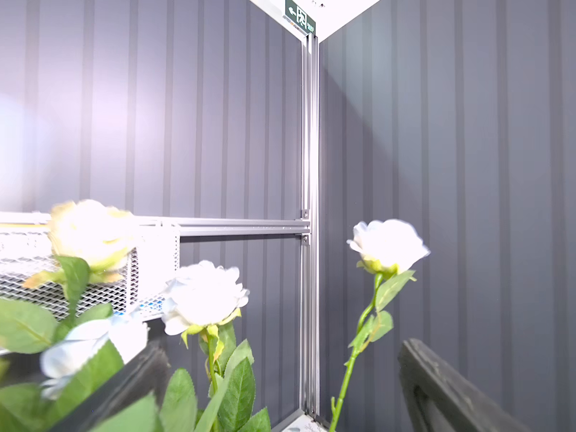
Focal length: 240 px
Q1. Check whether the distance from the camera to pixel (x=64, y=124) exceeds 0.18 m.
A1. Yes.

